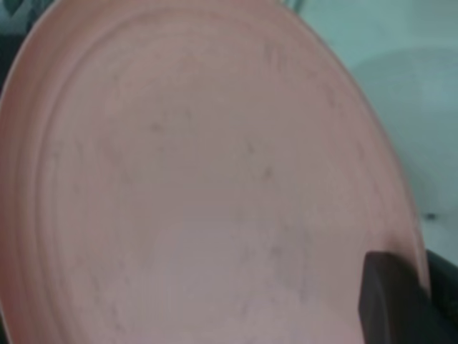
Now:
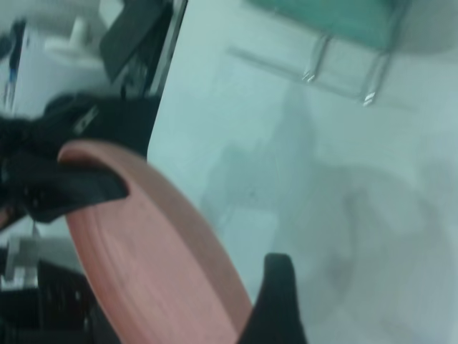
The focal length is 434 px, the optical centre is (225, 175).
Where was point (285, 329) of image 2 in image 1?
on the gripper
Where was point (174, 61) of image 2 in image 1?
out of view
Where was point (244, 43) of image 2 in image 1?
out of view
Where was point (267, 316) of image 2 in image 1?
on the gripper
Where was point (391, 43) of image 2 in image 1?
out of view
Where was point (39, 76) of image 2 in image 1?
out of view
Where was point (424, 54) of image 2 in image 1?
out of view
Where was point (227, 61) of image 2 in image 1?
out of view
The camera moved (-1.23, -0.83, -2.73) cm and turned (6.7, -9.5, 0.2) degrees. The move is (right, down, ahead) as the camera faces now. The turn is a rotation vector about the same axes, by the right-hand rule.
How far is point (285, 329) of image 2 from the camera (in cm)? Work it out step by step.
In image 1: it moves with the camera, so can't triangulate
Depth ≈ 8.7 cm
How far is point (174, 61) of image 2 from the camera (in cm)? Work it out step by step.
In image 1: out of view, so can't triangulate
Depth ≈ 73.5 cm
